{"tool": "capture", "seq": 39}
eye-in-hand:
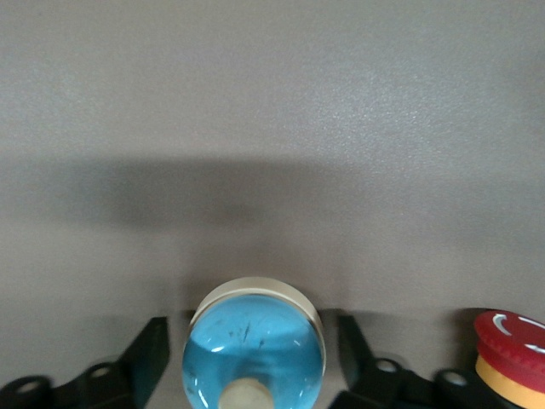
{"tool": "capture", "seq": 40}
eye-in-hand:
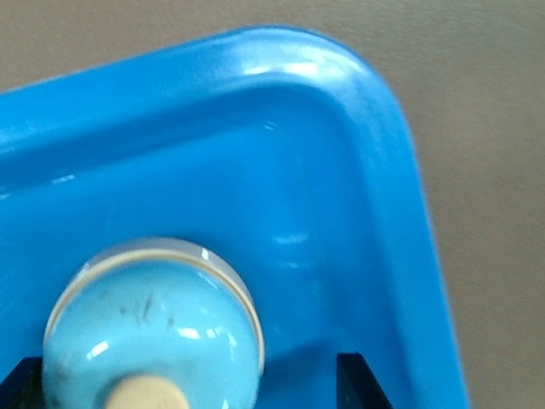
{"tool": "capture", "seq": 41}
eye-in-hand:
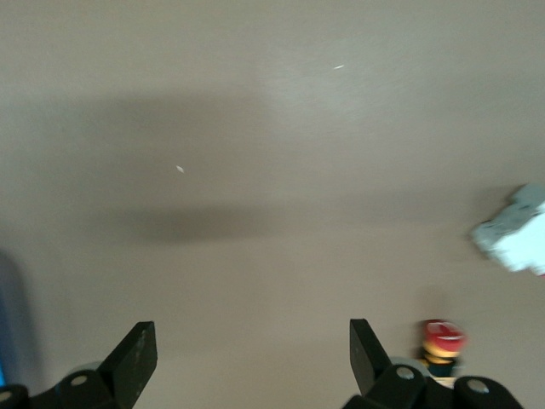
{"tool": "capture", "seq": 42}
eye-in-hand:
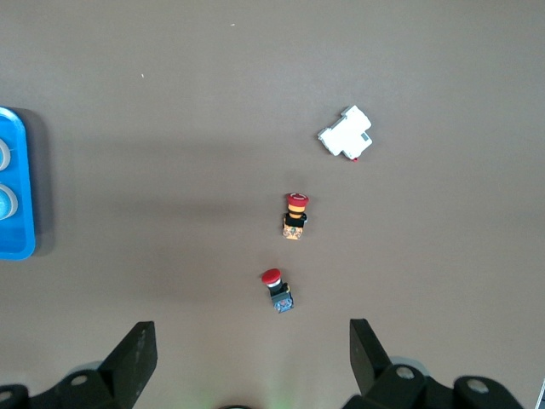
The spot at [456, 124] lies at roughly 56.2 centimetres from the camera.
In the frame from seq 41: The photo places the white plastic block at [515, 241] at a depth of 30.5 centimetres.
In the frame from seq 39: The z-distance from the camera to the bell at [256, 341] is 11.7 centimetres.
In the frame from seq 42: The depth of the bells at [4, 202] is 54.1 centimetres.
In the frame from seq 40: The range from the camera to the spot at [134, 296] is 11.7 centimetres.
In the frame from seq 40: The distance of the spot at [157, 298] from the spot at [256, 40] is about 6.6 centimetres.
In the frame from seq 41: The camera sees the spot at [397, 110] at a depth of 29.9 centimetres.
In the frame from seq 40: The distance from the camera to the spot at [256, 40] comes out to 11.2 centimetres.
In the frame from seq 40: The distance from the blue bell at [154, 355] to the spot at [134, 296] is 1.5 centimetres.
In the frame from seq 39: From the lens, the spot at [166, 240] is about 14.8 centimetres away.
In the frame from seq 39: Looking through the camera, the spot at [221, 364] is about 11.7 centimetres away.
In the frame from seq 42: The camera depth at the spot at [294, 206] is 56.6 centimetres.
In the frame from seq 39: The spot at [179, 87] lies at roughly 13.8 centimetres from the camera.
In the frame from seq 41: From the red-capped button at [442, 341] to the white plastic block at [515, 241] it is 12.7 centimetres.
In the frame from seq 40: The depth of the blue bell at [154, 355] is 11.4 centimetres.
